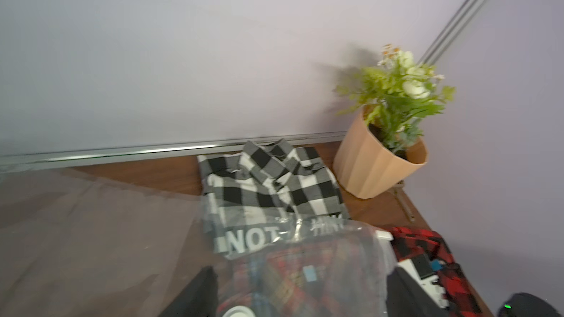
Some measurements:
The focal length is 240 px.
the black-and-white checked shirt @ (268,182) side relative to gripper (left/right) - left
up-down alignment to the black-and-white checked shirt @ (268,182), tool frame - 25 cm down
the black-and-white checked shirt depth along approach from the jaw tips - 37 cm
